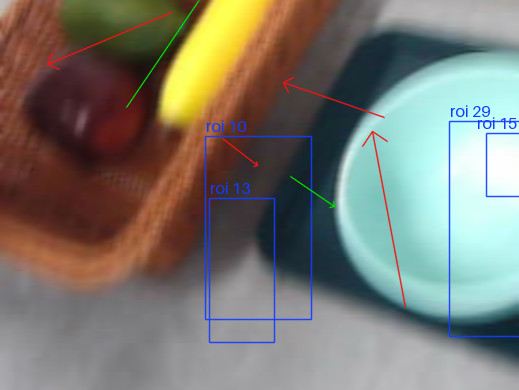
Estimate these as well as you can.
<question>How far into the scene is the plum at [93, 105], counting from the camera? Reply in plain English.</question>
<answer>The plum at [93, 105] is at a depth of 48.1 cm.</answer>
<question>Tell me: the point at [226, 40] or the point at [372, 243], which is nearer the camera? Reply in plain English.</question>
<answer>In the comparison between the point at [226, 40] and the point at [372, 243], the closer to the camera is the point at [372, 243].</answer>
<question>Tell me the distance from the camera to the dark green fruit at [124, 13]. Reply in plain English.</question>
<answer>The camera's distance to the dark green fruit at [124, 13] comes out to 50.0 cm.</answer>
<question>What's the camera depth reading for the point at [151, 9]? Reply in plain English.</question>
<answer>Relative to the camera, the point at [151, 9] sits at a depth of 50.2 cm.</answer>
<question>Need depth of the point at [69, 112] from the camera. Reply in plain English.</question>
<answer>The estimated depth of the point at [69, 112] from the camera is 48.0 cm.</answer>
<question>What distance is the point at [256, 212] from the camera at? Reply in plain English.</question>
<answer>The z-distance from the camera to the point at [256, 212] is 46.2 cm.</answer>
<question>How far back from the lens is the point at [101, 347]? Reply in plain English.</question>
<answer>The camera depth at the point at [101, 347] is 46.0 cm.</answer>
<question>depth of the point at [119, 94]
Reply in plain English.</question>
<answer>From where the picture was taken, the point at [119, 94] is about 48.7 cm away.</answer>
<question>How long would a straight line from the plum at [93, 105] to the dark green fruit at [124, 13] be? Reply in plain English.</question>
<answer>Measured in 3D, the distance from the plum at [93, 105] to the dark green fruit at [124, 13] is 6.1 cm.</answer>
